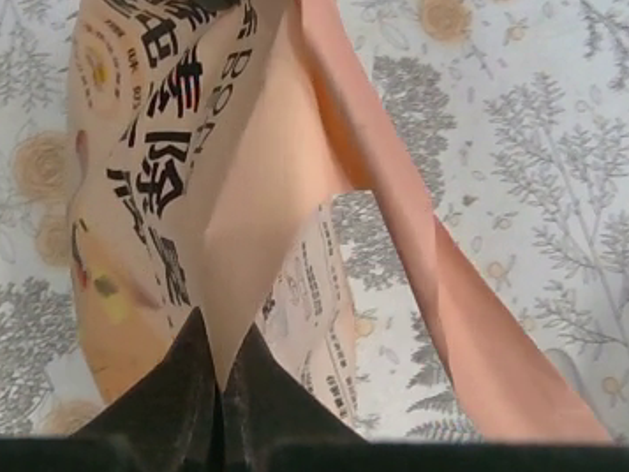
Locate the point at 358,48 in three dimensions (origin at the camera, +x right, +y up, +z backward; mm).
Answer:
(24, 106, -397)

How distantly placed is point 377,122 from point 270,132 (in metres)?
0.02

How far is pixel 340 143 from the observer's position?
0.371 ft

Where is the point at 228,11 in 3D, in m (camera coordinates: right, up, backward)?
(-0.018, 0.046, -0.141)

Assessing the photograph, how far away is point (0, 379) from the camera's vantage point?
352mm

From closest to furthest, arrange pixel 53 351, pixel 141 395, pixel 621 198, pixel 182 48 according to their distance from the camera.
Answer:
pixel 141 395 < pixel 182 48 < pixel 53 351 < pixel 621 198

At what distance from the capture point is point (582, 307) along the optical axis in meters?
0.40

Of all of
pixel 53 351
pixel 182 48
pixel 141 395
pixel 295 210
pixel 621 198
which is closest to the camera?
pixel 141 395

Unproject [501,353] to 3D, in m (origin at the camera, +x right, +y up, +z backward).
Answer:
(0.030, -0.019, -0.116)

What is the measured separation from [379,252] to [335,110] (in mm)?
279

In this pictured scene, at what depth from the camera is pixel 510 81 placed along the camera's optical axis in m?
0.41

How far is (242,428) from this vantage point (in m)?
0.08

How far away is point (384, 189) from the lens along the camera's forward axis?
0.365 ft

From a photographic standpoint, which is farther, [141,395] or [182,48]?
[182,48]

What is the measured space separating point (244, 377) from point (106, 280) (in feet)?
0.47

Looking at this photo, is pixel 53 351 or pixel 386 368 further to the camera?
pixel 386 368

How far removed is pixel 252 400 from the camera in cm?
9.2

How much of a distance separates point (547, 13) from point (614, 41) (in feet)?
0.14

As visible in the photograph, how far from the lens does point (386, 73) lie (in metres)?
0.40

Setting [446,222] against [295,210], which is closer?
[295,210]

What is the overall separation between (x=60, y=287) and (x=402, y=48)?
0.764ft

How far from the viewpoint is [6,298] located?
0.36 metres

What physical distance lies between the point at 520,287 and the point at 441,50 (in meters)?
0.14
